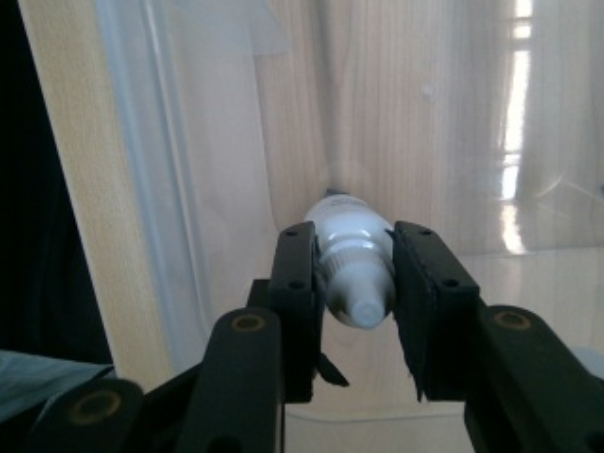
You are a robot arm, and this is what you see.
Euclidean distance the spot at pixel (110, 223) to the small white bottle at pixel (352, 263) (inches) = 5
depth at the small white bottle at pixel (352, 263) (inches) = 4
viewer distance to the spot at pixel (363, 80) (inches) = 6
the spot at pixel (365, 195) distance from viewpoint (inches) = 7
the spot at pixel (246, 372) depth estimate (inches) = 2
